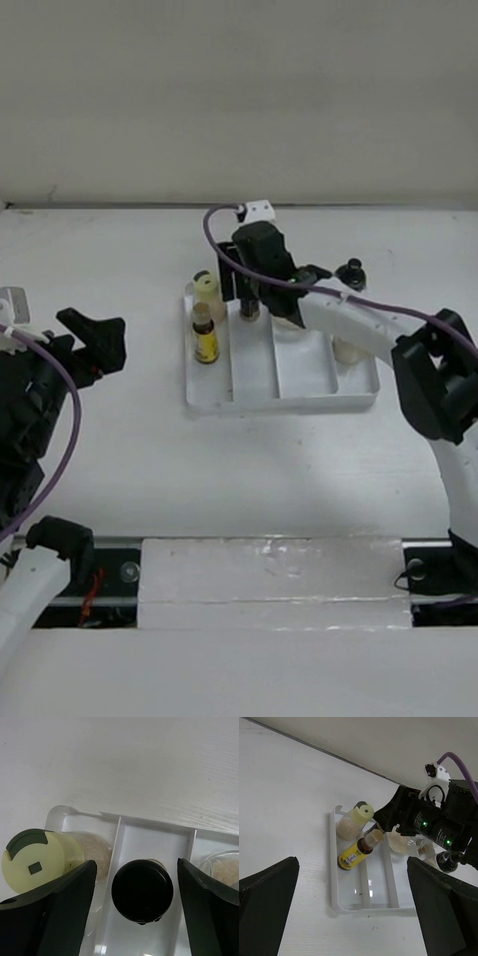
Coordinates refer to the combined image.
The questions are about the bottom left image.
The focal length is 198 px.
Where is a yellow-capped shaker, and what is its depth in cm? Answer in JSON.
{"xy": [33, 861], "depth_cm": 13.2}
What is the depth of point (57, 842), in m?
0.132
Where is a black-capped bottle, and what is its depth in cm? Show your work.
Location: (142, 889)
Edges: (142, 859), (142, 924)
Size in pixels = 924 - 859 = 65 px
Physical size ≈ 4.2 cm
Distance from the camera = focal length × physical size / size in pixels = 198 × 4.2 / 65 = 12.8 cm
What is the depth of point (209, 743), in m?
0.243
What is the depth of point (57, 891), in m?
0.086
